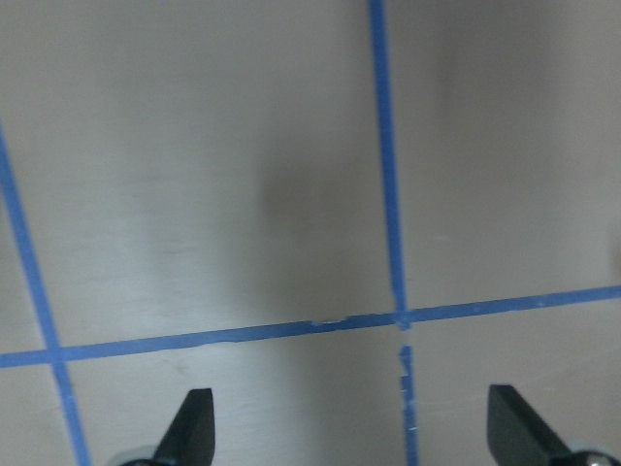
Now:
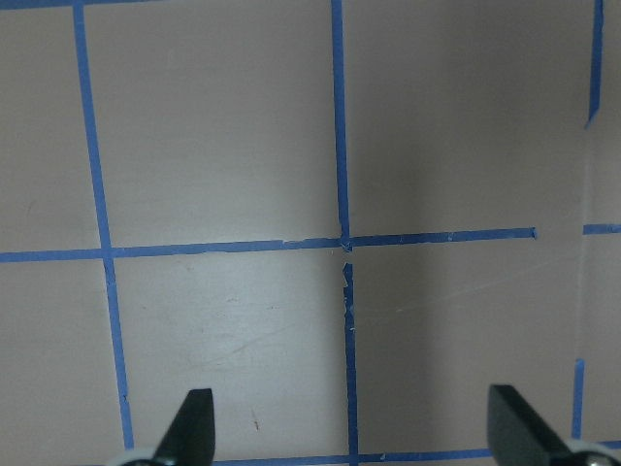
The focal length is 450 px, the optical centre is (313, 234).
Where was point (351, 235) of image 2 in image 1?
[409, 308]
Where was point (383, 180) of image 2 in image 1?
[455, 229]
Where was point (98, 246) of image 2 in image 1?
[40, 346]
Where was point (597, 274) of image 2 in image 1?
out of view
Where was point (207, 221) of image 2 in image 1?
[202, 302]
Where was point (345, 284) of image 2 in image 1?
[403, 373]
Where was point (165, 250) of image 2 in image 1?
[143, 347]
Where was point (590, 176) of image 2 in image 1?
out of view
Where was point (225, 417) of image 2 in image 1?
out of view
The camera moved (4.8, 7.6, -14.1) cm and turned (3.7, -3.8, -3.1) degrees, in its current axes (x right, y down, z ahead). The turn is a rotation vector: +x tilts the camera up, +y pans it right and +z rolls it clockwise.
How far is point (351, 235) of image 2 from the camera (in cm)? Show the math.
In image 1: (409, 308)
Lens distortion: small
Corrected for the turn = (409, 308) rotated by (-3.7, 3.8, 3.1) degrees = (437, 346)
Shift in y = 346 - 235 = 111 px
Pixels from centre = 346 - 234 = 112 px
Depth = (focal length * move down - pixels from centre * move ahead) / shift = (450 * 7.6 - 112 * (-14.1)) / 111 = (3420 - (-1579.2)) / 111 = 4999.2 / 111 = 45.0 cm
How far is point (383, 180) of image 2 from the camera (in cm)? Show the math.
In image 1: (455, 229)
Lens distortion: small
Corrected for the turn = (455, 229) rotated by (-3.7, 3.8, 3.1) degrees = (488, 267)
Shift in x = 488 - 383 = 105 px
Pixels from centre = 488 - 313 = 175 px
Depth = (focal length * move right - pixels from centre * move ahead) / shift = (450 * 4.8 - 175 * (-14.1)) / 105 = (2160 - (-2467.5)) / 105 = 4627.5 / 105 = 44.1 cm
